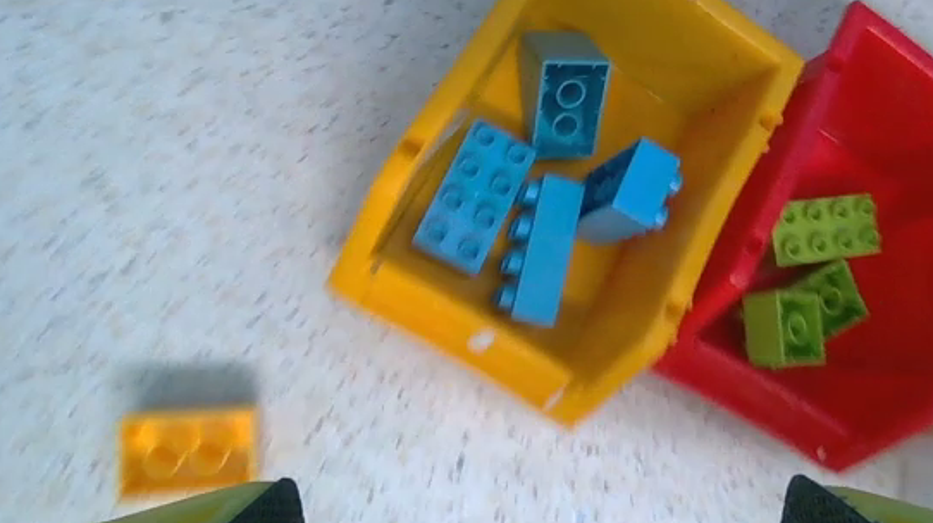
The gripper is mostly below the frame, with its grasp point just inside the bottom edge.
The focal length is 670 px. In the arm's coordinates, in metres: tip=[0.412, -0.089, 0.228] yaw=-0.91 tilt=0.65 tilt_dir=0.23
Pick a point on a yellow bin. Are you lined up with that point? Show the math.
Yellow bin: pixel (377, 274)
Spot straight below the gripper: (398, 401)
Error right in the image: about -0.013 m
Error up in the image: about 0.052 m
Image right, in the arm's axes = (cos(yaw), sin(yaw)) = (cos(-0.91), sin(-0.91)) = (0.614, -0.790)
Image up, in the arm's axes = (-sin(yaw), cos(yaw)) = (0.790, 0.614)
Move = error right * image right + error up * image up = -0.013 * (0.614, -0.790) + 0.052 * (0.790, 0.614) = (0.033, 0.042) m
Target = tip + move = (0.412, -0.089) + (0.033, 0.042) = (0.445, -0.047) m
Distance to move = sqrt(0.033^2 + 0.042^2) = 0.053 m
Lined up (within 0.02 m)? 0.053 >= 0.02, so no
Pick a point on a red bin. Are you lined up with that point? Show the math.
Red bin: pixel (913, 85)
Spot straight below the gripper: (398, 401)
Error right in the image: about 0.221 m
Error up in the image: about 0.144 m
Image right, in the arm's axes = (cos(yaw), sin(yaw)) = (cos(-0.91), sin(-0.91)) = (0.614, -0.790)
Image up, in the arm's axes = (-sin(yaw), cos(yaw)) = (0.790, 0.614)
Move = error right * image right + error up * image up = 0.221 * (0.614, -0.790) + 0.144 * (0.790, 0.614) = (0.249, -0.086) m
Target = tip + move = (0.412, -0.089) + (0.249, -0.086) = (0.661, -0.175) m
Distance to move = sqrt(0.249^2 + (-0.086)^2) = 0.263 m
Lined up (within 0.02 m)? 0.263 >= 0.02, so no
